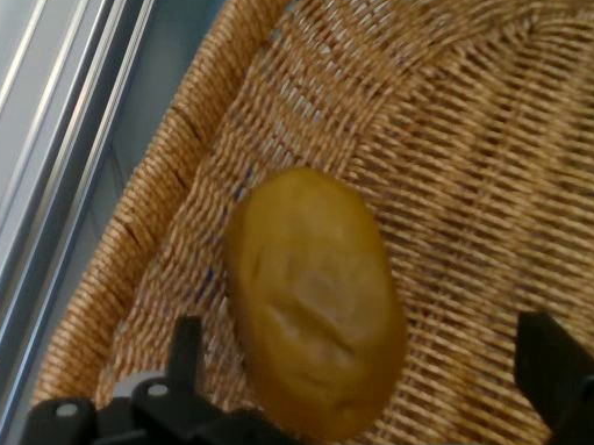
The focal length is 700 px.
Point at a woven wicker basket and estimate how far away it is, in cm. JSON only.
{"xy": [457, 110], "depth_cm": 28.2}
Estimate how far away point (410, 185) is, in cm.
27.5
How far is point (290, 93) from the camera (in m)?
0.279
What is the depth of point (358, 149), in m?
0.287
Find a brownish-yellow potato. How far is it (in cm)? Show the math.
Pixel: (317, 302)
Edges: (275, 172), (353, 437)
Apparent span = √((353 − 275)² + (437 − 172)²) = 276 px
Real span ≈ 8.9 cm
Distance from the camera = focal length × real span / apparent span = 700 × 8.9 / 276 = 22.6 cm
